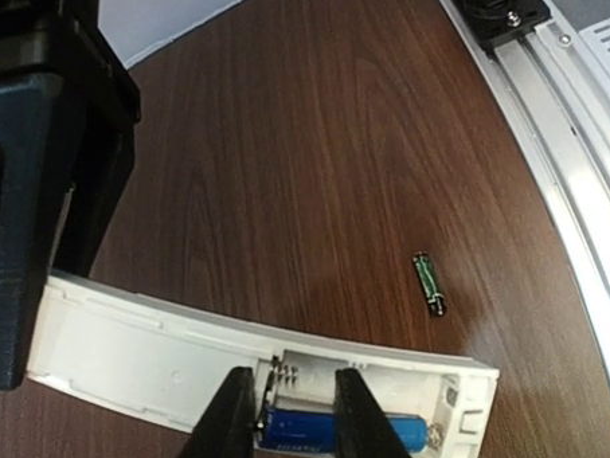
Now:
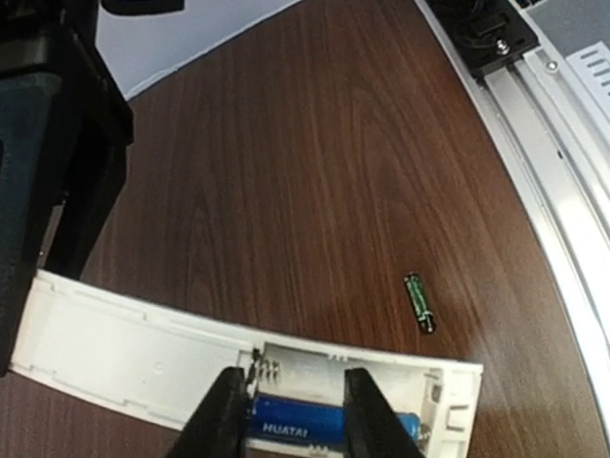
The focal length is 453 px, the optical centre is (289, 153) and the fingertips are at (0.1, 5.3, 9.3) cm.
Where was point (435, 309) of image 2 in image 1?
[445, 291]
